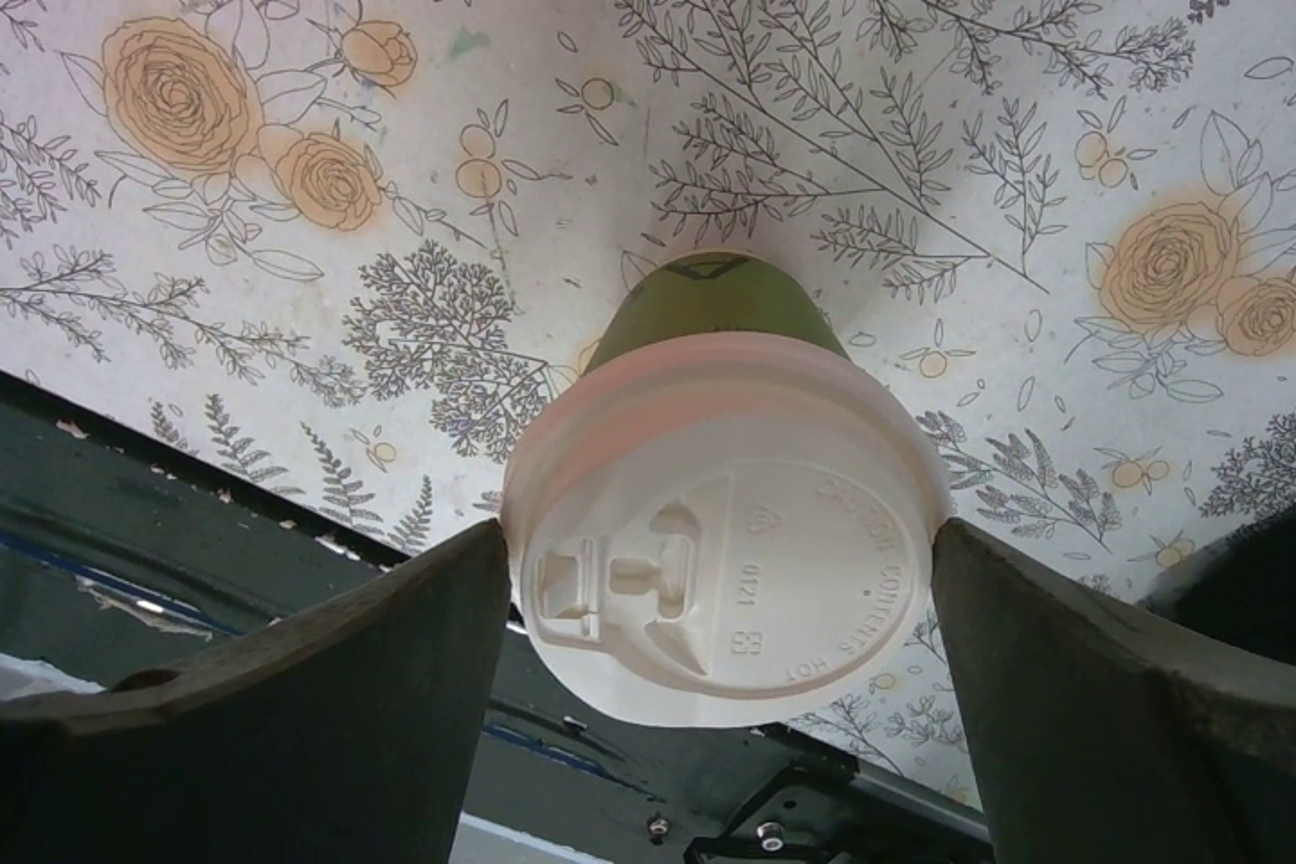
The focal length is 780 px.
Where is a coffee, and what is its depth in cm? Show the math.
Location: (724, 540)
Opposite edges: (540, 656), (873, 379)
Size in pixels = sqrt((873 - 540)^2 + (656 - 379)^2) = 433 px
Actual size: about 7.9 cm
Distance = focal length * actual size / size in pixels = 780 * 7.9 / 433 = 14.2 cm
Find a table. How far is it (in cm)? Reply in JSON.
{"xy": [1070, 144], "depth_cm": 22.2}
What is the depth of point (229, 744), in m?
0.066
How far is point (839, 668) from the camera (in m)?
0.150
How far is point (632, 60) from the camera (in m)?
0.208
